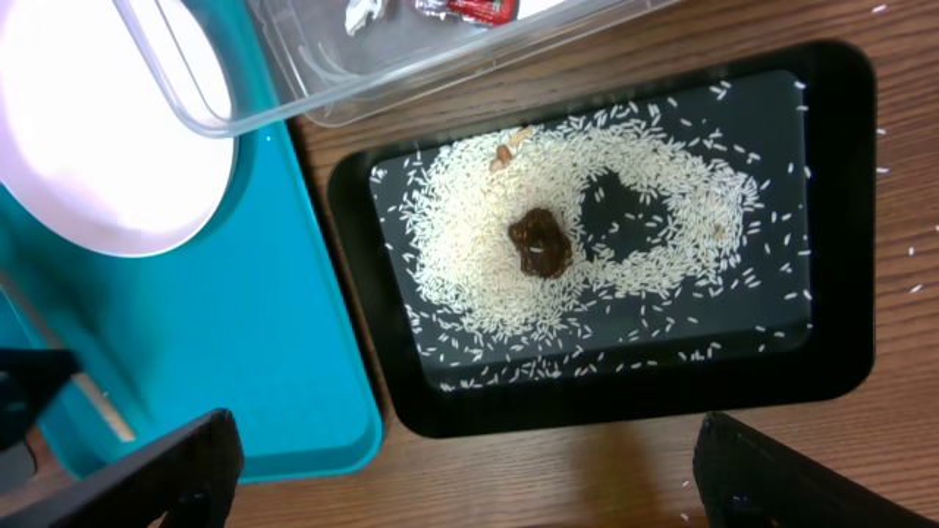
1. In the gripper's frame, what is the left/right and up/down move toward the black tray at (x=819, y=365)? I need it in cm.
21.1 cm to the right; 10.3 cm down
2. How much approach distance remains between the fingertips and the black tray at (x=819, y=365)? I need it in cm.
roughly 16.1 cm
